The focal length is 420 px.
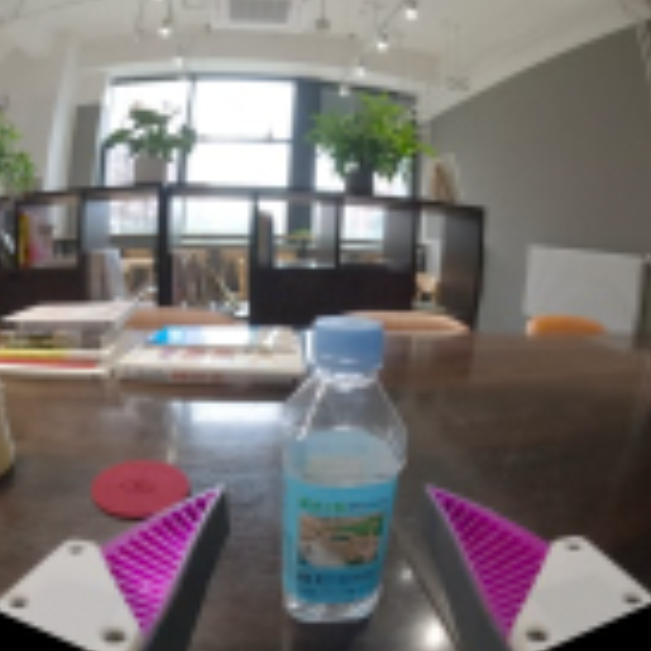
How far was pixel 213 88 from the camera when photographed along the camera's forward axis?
583.1 centimetres

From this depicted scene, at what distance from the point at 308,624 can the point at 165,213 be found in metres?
1.696

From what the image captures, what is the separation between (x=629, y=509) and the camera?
28.5cm

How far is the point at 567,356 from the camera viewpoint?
0.869 m

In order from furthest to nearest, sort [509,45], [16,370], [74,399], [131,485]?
[509,45]
[16,370]
[74,399]
[131,485]

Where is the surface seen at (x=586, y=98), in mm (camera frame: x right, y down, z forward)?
(2432, -2110, 2863)

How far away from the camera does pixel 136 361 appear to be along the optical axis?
1.922 feet

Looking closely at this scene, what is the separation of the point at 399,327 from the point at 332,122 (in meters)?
1.286

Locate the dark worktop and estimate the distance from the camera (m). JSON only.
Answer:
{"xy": [643, 418], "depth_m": 0.490}

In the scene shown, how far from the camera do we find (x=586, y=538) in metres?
0.259

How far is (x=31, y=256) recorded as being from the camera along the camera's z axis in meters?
1.572

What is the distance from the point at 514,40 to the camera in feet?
12.187

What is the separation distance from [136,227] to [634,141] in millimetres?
6404

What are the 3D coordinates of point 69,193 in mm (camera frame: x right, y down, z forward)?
(-1106, -575, 1503)

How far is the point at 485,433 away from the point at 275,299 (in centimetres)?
140.5

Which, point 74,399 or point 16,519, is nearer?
point 16,519

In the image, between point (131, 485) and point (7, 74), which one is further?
point (7, 74)

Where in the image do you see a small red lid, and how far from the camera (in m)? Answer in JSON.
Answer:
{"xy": [141, 490], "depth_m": 0.313}

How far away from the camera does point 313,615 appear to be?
0.639 feet
